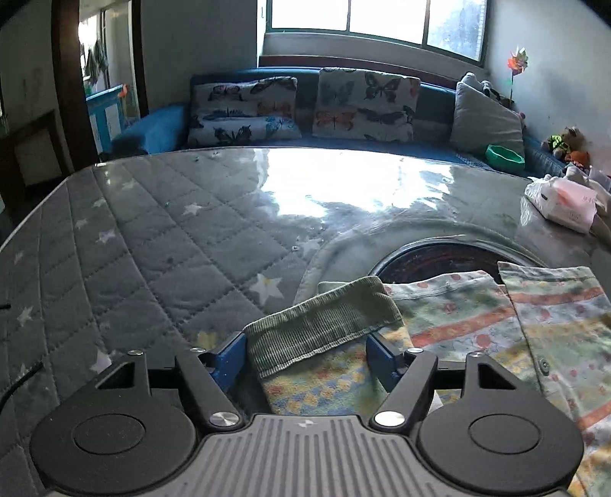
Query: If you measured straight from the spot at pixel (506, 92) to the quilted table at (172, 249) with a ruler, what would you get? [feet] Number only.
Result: 9
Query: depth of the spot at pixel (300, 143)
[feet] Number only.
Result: 5
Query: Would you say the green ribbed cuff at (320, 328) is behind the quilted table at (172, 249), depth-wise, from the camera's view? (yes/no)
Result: No
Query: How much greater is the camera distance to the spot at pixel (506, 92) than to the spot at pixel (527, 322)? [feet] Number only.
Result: 5
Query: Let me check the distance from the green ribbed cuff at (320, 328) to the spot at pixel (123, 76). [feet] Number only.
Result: 14
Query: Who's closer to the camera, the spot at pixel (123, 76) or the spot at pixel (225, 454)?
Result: spot at pixel (225, 454)
